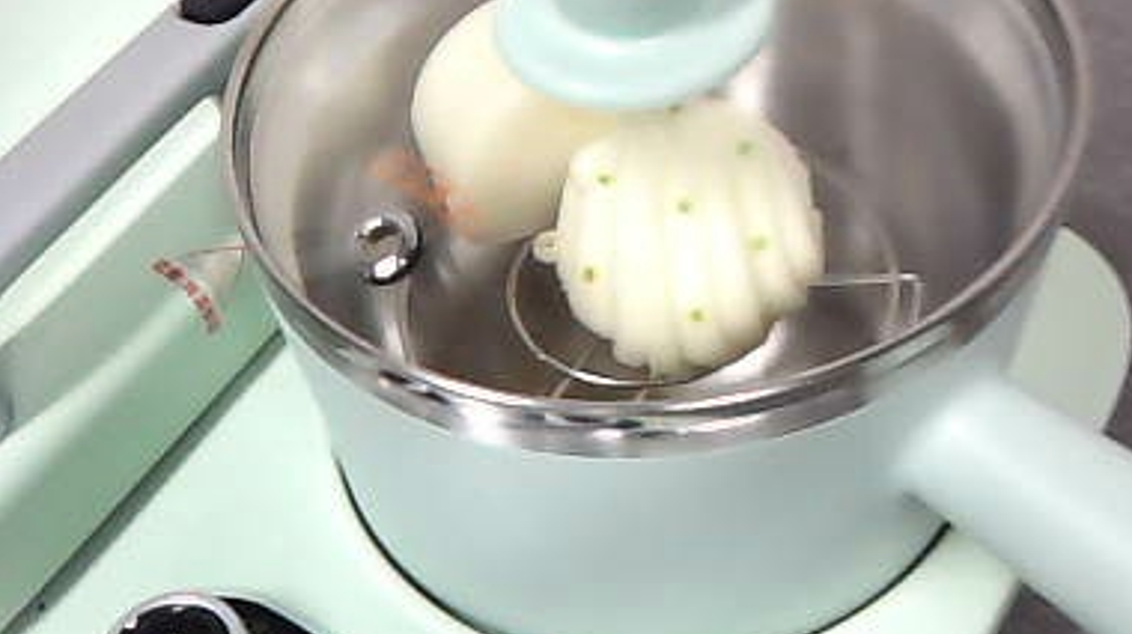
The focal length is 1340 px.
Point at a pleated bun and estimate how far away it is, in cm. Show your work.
Location: (689, 239)
Endpoints: (571, 296), (808, 178)
Apparent size = √((808 - 571)² + (296 - 178)²) = 265 px
Real size ≈ 5.2 cm
Depth = focal length × real size / apparent size = 1340 × 5.2 / 265 = 26.3 cm
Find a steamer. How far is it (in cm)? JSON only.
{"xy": [665, 495], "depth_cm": 22.8}
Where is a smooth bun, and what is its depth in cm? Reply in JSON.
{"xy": [484, 120], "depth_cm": 28.9}
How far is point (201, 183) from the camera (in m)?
0.325
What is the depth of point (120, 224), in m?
0.314
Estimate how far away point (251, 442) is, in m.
0.332
